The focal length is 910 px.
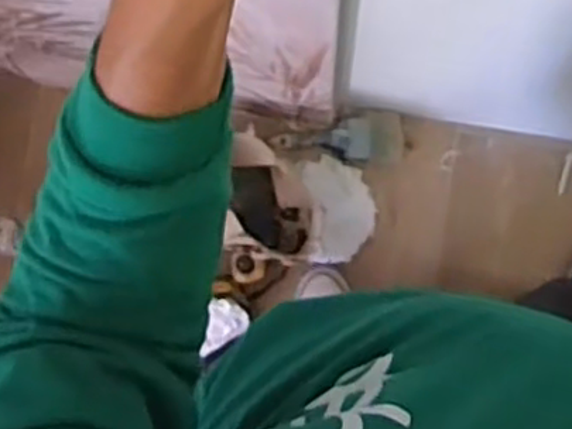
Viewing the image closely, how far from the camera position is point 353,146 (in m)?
1.499

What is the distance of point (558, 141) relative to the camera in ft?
4.937

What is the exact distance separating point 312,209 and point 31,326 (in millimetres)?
1021

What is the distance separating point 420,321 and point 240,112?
3.056ft

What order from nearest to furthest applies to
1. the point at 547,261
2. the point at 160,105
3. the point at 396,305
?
the point at 160,105 < the point at 396,305 < the point at 547,261

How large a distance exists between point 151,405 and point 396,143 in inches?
44.55

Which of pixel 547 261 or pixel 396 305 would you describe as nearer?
pixel 396 305

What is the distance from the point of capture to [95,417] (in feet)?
1.253

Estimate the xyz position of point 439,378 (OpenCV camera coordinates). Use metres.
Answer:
(0.072, 0.077, 0.435)

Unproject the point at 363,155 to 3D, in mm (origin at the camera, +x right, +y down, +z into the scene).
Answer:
(127, -97, 1503)

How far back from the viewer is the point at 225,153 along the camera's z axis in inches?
15.29

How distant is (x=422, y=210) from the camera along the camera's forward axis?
1500 millimetres

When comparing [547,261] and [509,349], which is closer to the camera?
[509,349]

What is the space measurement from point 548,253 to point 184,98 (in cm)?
123.1

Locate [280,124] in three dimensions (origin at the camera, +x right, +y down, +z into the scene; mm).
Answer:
(-10, -145, 1472)

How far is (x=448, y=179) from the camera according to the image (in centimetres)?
150.2

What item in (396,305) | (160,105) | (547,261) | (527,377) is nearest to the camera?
(160,105)

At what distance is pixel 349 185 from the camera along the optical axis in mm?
1492

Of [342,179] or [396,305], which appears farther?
[342,179]

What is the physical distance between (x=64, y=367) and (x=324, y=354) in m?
0.197

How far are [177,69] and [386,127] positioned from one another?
47.24 inches

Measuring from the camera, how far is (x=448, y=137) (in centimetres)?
150.8

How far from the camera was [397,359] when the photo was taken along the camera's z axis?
48.1 centimetres
